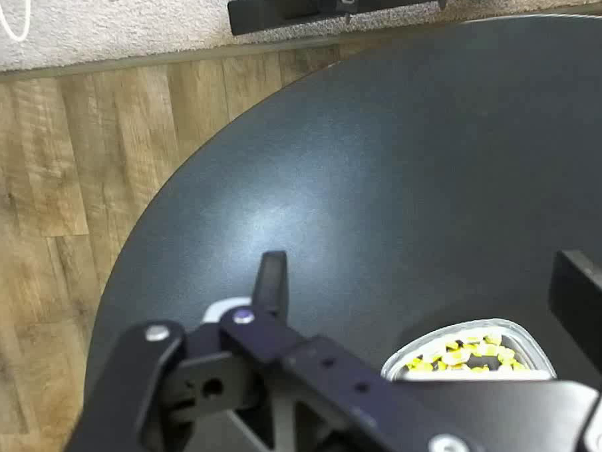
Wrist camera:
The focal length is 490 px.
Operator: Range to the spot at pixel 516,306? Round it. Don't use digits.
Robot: fifty-one centimetres
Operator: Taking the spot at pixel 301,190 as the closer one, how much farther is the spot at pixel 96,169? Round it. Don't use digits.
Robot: eighty-two centimetres
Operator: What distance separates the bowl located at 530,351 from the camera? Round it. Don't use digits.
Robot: fifty-one centimetres
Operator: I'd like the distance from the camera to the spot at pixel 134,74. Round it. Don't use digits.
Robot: one hundred twenty-eight centimetres
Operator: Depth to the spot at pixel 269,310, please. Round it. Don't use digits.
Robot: thirteen centimetres
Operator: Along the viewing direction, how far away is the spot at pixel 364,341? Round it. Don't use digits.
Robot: fifty-four centimetres
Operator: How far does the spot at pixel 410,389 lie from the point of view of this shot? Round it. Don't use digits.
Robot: nine centimetres
